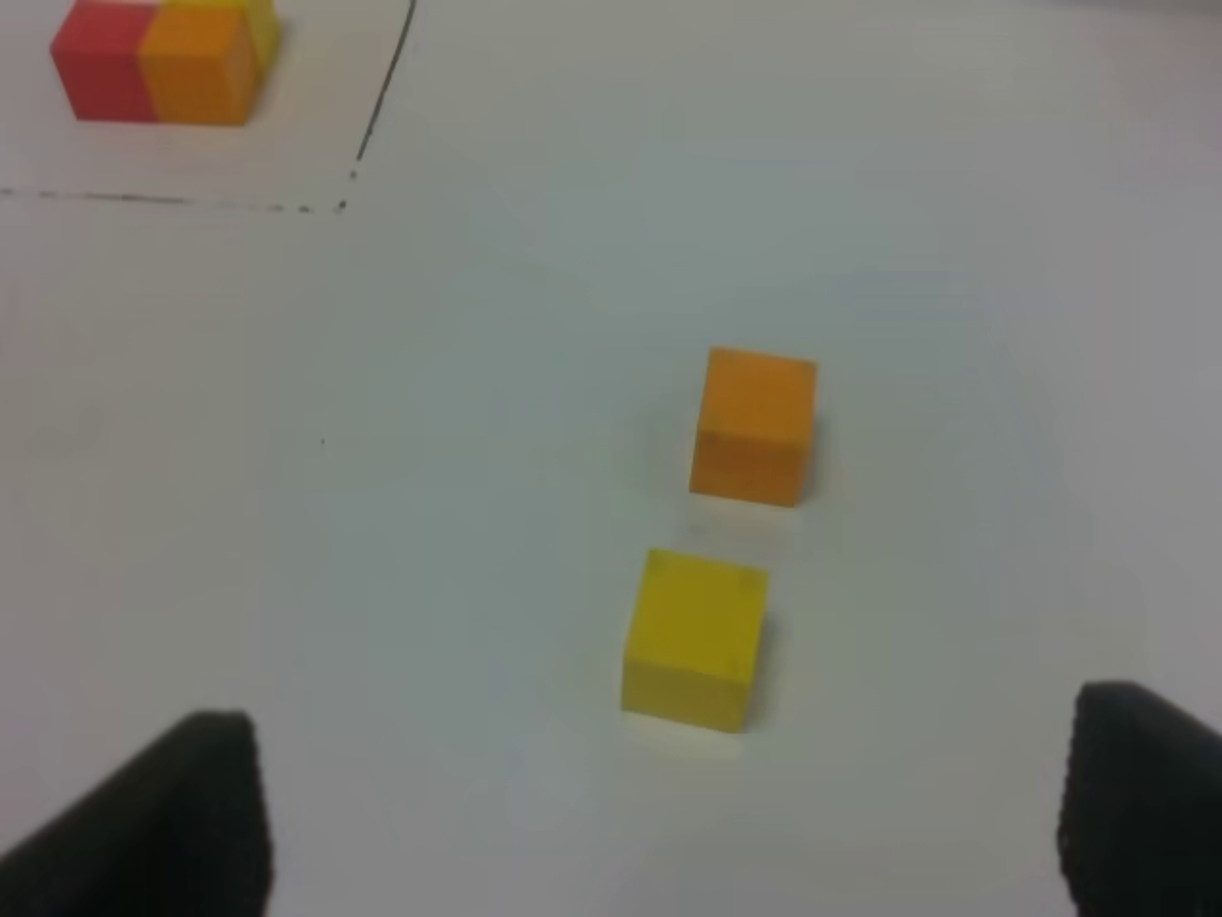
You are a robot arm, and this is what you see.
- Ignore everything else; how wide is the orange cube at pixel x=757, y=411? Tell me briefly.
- Measured across, the orange cube at pixel x=757, y=411 comes to 4.1cm.
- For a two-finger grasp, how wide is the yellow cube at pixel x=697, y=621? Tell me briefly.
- For the yellow cube at pixel x=697, y=621, the width is 3.9cm.
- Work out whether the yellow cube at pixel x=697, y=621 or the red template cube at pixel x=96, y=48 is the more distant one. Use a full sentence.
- Of the two, the yellow cube at pixel x=697, y=621 and the red template cube at pixel x=96, y=48, the farther is the red template cube.
